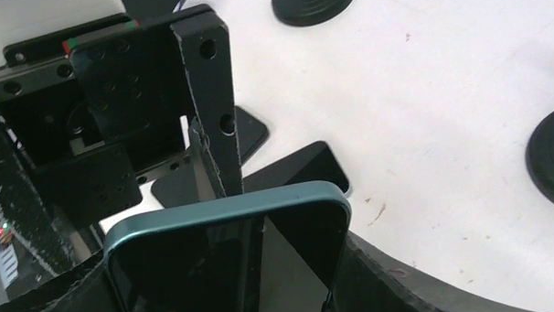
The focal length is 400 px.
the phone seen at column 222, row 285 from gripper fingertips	3.4 cm
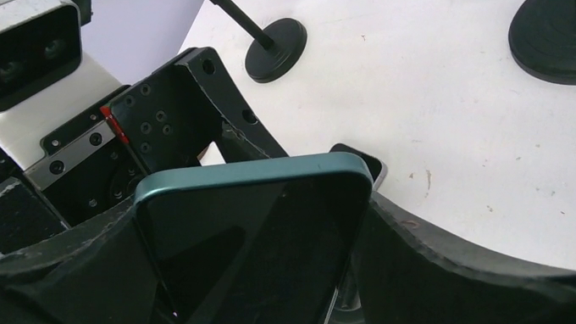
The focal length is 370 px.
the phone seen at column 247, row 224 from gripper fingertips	3.9 cm
